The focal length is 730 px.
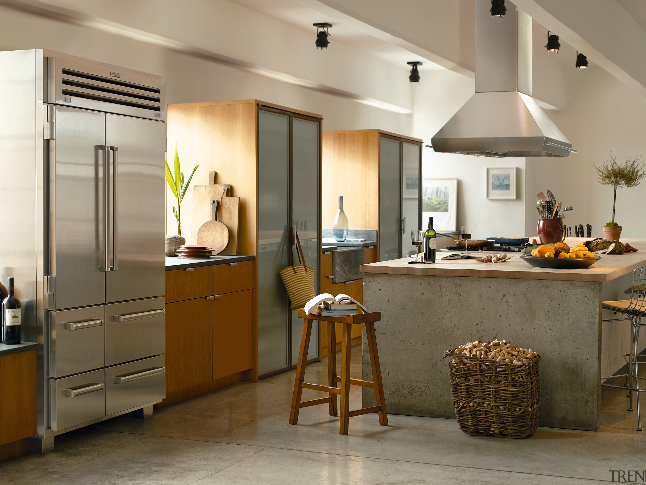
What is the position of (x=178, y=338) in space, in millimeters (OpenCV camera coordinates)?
(-923, 610, 4667)

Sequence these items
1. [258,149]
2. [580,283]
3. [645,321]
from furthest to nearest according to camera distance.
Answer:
[645,321]
[258,149]
[580,283]

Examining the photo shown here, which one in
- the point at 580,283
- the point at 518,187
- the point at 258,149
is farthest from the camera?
the point at 518,187

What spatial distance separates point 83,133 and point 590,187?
8.27 metres

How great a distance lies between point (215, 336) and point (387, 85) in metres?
5.35

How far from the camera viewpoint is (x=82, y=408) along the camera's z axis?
12.6ft

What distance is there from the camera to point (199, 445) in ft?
12.7

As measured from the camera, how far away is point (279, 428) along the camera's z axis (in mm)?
4186

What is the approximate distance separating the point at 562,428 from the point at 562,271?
89cm

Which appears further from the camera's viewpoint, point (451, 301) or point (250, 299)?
point (250, 299)

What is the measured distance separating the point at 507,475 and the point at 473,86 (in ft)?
25.0

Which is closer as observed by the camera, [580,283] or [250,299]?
[580,283]

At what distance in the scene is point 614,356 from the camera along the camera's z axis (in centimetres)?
519

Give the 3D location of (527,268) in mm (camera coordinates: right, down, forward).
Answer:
(1206, 154, 4327)

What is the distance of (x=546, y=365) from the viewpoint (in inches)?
165

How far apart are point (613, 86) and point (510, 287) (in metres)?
6.98

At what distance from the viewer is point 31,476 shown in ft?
11.1

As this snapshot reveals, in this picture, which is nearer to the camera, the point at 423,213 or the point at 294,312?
the point at 294,312

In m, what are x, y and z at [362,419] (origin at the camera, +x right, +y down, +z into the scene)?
(0.24, 1.06, 4.39)

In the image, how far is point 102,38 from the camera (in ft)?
16.5

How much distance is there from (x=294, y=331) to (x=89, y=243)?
94.8 inches

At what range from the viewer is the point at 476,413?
3987 mm

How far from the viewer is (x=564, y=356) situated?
4144 millimetres
